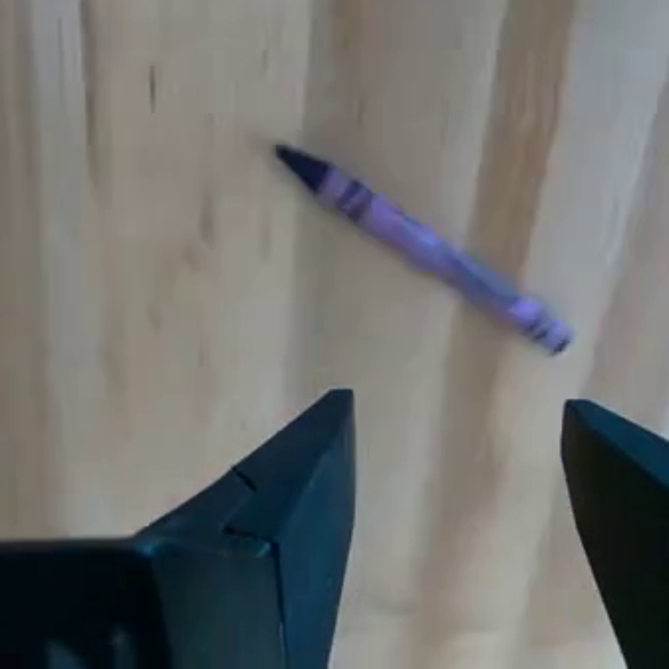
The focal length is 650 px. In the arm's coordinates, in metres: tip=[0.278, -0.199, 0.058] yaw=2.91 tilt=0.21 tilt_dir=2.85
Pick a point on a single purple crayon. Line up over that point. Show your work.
Single purple crayon: pixel (423, 249)
Where the gripper would land: (402, 291)
Offset right in the image ~ 0.005 m
Offset up in the image ~ 0.012 m
Image right, in the arm's axes = (cos(yaw), sin(yaw)) = (cos(2.91), sin(2.91)) = (-0.973, 0.230)
Image up, in the arm's axes = (-sin(yaw), cos(yaw)) = (-0.230, -0.973)
Move = offset right * image right + offset up * image up = 0.005 * (-0.973, 0.230) + 0.012 * (-0.230, -0.973) = (-0.008, -0.011) m
New position = tip + move = (0.278, -0.199) + (-0.008, -0.011) = (0.270, -0.210) m
Distance to move = sqrt((-0.008)**2 + (-0.011)**2) = 0.014 m
Lined up before moving (within 0.02 m)? 0.014 < 0.02, so yes
